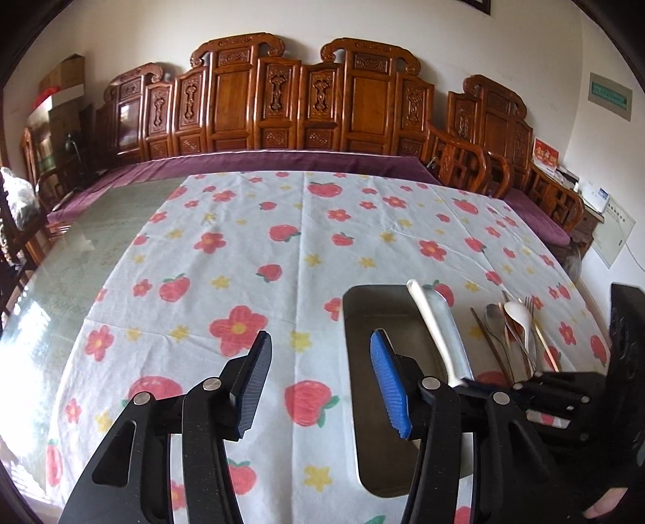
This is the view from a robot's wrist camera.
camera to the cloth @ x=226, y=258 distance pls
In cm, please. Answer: 36.0 cm
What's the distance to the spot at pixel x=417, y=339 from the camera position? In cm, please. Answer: 27.9 cm
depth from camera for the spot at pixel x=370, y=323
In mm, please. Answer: 291 mm
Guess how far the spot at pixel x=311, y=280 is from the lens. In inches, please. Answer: 13.3 in
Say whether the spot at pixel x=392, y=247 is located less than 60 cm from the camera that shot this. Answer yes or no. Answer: Yes
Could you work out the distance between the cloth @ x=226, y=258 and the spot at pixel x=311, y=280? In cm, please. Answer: 13.8 cm
